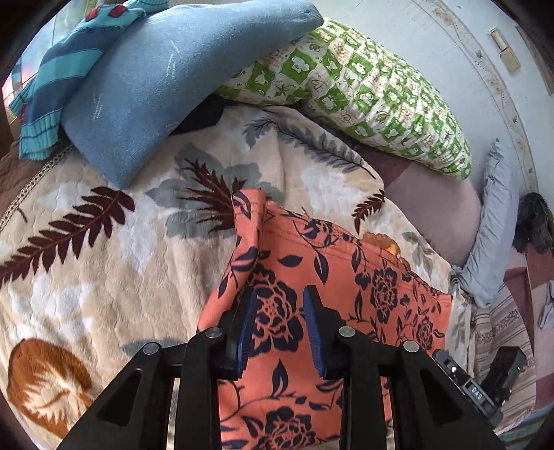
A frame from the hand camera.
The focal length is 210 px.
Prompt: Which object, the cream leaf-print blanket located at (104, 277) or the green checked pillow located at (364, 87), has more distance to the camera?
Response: Of the pair the cream leaf-print blanket located at (104, 277) and the green checked pillow located at (364, 87), the one farther out is the green checked pillow.

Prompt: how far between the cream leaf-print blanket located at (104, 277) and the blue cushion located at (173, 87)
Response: Between the cream leaf-print blanket located at (104, 277) and the blue cushion located at (173, 87), the distance is 20.5 centimeters.

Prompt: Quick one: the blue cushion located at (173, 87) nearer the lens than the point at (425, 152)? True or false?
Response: true

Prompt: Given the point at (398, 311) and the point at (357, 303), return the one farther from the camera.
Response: Between the point at (398, 311) and the point at (357, 303), the greater distance from the camera belongs to the point at (398, 311).

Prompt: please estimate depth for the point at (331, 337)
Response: The estimated depth of the point at (331, 337) from the camera is 8.0 centimeters.

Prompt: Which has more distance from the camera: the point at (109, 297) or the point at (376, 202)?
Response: Comparing the point at (109, 297) and the point at (376, 202), the more distant object is the point at (376, 202).

